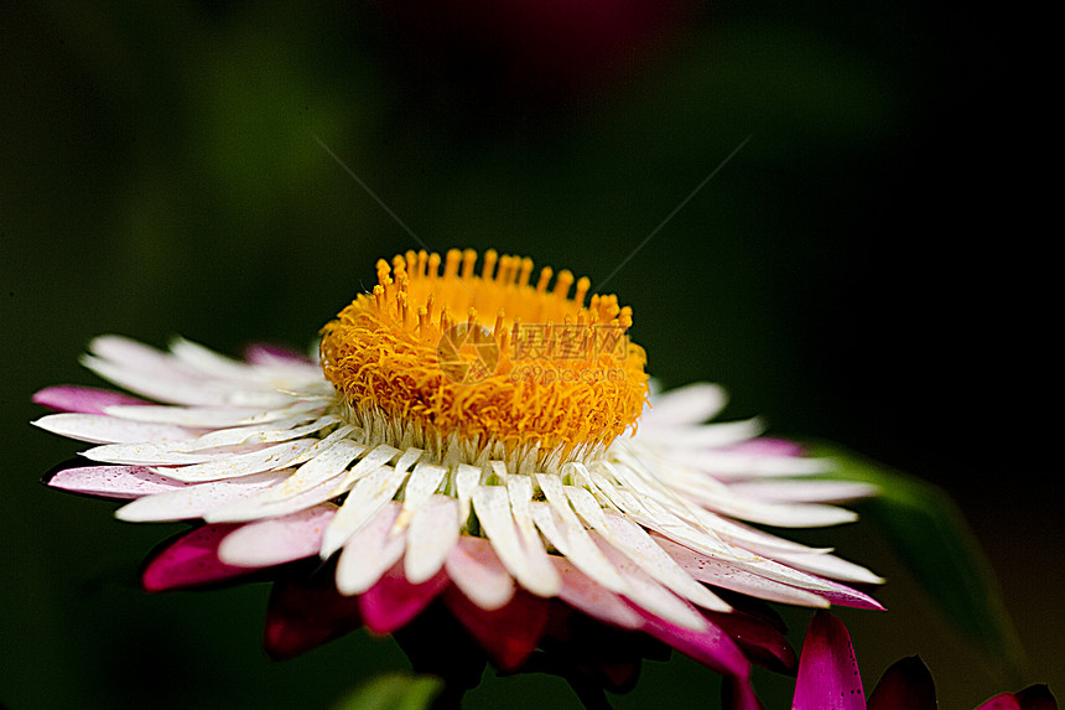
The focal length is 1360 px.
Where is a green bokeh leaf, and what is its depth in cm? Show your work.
Pixel: (935, 554)
Endpoints: (826, 442), (1022, 663)
Size in pixels = √((1022 − 826)² + (663 − 442)²) = 295 px
Physical size ≈ 1.9 cm
Depth = focal length × physical size / size in pixels = 1360 × 1.9 / 295 = 8.8 cm
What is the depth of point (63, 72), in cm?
10.8
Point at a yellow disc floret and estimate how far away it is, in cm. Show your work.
Pixel: (487, 358)
Endpoints: (323, 331), (645, 381)
Size in pixels = √((645 − 323)² + (381 − 331)²) = 326 px
Physical size ≈ 1.9 cm
Depth = focal length × physical size / size in pixels = 1360 × 1.9 / 326 = 7.9 cm
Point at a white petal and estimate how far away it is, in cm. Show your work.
Pixel: (211, 415)
Endpoints: (104, 413), (325, 405)
Size in pixels = √((325 − 104)² + (413 − 405)²) = 221 px
Physical size ≈ 1.4 cm
Depth = focal length × physical size / size in pixels = 1360 × 1.4 / 221 = 8.6 cm
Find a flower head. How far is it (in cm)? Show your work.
Pixel: (462, 473)
Endpoints: (41, 399), (877, 579)
Size in pixels = √((877 − 41)² + (579 − 399)²) = 855 px
Physical size ≈ 4.9 cm
Depth = focal length × physical size / size in pixels = 1360 × 4.9 / 855 = 7.8 cm
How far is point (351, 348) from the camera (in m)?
0.082
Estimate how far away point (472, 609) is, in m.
0.066
